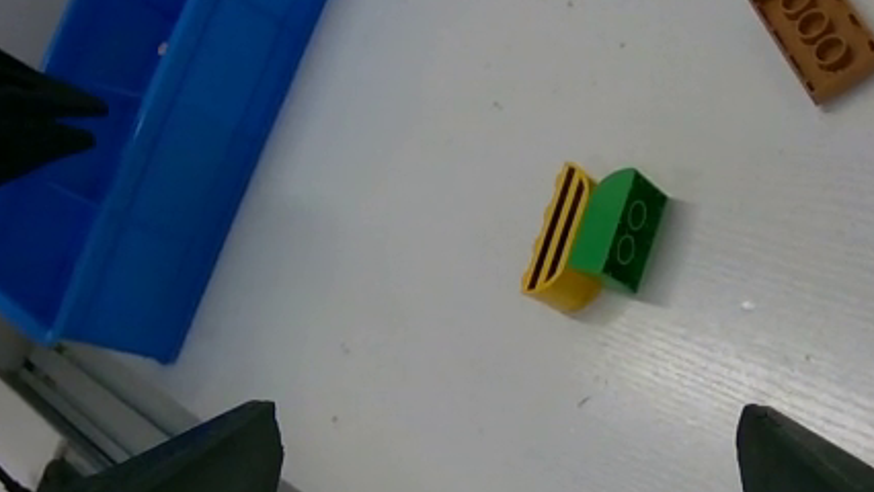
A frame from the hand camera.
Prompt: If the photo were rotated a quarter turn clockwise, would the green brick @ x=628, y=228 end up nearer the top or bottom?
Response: bottom

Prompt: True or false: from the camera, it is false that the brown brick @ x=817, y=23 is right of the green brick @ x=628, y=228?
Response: false

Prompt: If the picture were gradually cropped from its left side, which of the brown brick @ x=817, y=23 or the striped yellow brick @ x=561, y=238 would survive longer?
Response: the brown brick

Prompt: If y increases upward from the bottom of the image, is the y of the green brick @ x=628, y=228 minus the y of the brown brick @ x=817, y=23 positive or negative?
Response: negative

